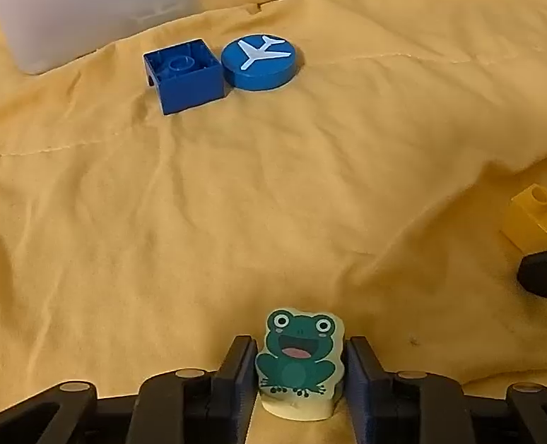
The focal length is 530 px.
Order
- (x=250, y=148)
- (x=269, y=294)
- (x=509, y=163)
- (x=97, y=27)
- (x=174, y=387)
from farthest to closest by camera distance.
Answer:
(x=97, y=27)
(x=250, y=148)
(x=509, y=163)
(x=269, y=294)
(x=174, y=387)

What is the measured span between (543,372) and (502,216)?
6.6 cm

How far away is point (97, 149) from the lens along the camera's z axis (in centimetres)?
22.8

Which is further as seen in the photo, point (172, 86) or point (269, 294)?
point (172, 86)

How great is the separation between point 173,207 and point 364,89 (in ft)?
0.359

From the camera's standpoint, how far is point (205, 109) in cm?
24.4

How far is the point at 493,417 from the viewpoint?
87mm

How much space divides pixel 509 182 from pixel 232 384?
0.493ft

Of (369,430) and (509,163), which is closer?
(369,430)

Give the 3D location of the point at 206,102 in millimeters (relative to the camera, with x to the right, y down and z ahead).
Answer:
(-32, -57, 246)

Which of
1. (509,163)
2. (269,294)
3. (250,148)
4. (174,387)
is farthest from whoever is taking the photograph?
(250,148)

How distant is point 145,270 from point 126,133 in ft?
0.251

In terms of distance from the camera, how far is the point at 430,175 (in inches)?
8.27

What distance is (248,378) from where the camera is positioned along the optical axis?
122mm

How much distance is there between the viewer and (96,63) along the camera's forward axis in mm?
255

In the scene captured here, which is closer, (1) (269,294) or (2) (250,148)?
(1) (269,294)

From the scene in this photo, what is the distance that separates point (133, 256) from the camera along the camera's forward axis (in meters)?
0.193

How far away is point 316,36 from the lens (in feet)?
0.901

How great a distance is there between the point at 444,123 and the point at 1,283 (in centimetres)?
20.0

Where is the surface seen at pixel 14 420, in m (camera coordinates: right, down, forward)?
(-0.045, 0.034, 0.079)

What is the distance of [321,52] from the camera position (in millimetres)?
267

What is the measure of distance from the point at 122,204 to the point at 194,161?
0.036m

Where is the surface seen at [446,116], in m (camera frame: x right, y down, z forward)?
(0.080, -0.050, 0.233)
